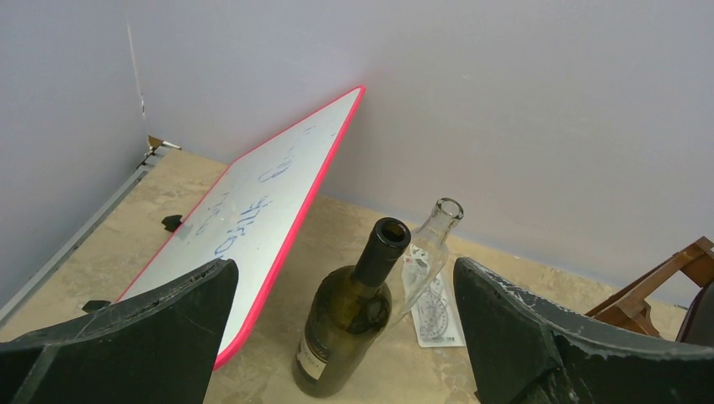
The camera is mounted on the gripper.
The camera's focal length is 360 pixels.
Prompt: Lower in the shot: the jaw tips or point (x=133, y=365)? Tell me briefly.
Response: Point (x=133, y=365) is lower in the shot.

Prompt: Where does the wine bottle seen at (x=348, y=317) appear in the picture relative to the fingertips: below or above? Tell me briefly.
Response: In the picture, the wine bottle seen at (x=348, y=317) is below the fingertips.

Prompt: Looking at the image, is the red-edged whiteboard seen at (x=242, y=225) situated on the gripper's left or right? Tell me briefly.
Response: I'm going with left.

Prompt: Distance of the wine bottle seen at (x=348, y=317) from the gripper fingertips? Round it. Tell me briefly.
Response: Distance is 19 cm.

